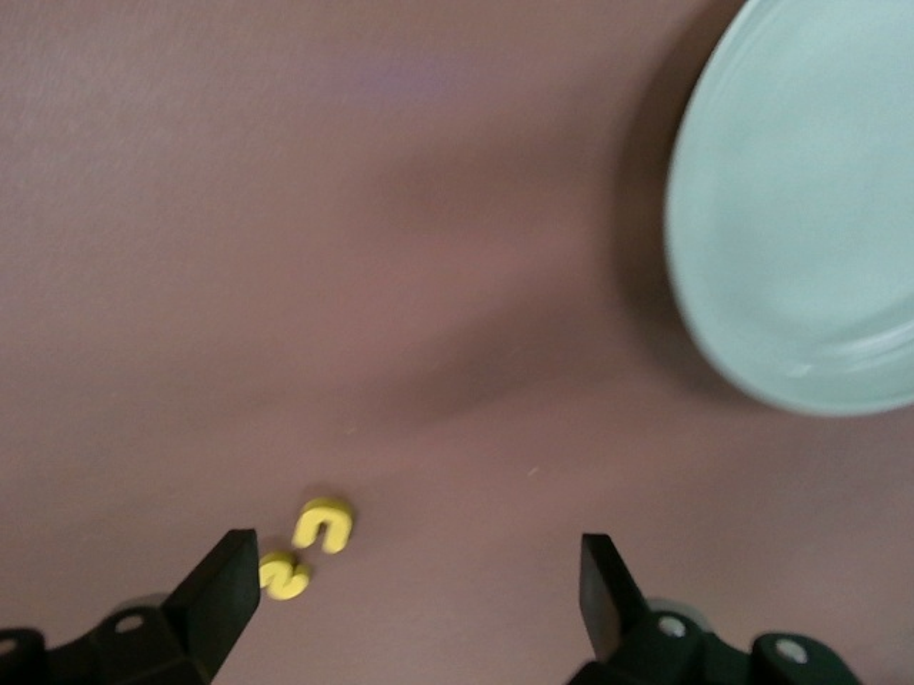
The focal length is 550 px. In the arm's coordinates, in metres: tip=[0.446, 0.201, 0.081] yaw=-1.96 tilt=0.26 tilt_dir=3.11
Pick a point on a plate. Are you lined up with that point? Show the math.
Plate: pixel (791, 186)
Going straight down, the gripper lands at: (415, 408)
Offset right in the image ≈ 0.156 m
Offset up in the image ≈ 0.094 m
Image right, in the arm's axes = (cos(yaw), sin(yaw)) = (cos(-1.96), sin(-1.96)) = (-0.379, -0.925)
Image up, in the arm's axes = (-sin(yaw), cos(yaw)) = (0.925, -0.379)
Move = offset right × image right + offset up × image up = 0.156 × (-0.379, -0.925) + 0.094 × (0.925, -0.379) = (0.028, -0.180) m
New position = tip + move = (0.446, 0.201) + (0.028, -0.180) = (0.474, 0.021) m
Length of the move = √(0.028² + (-0.180)²) = 0.182 m
Lined up (within 0.02 m)? 0.182 ≥ 0.02, so no
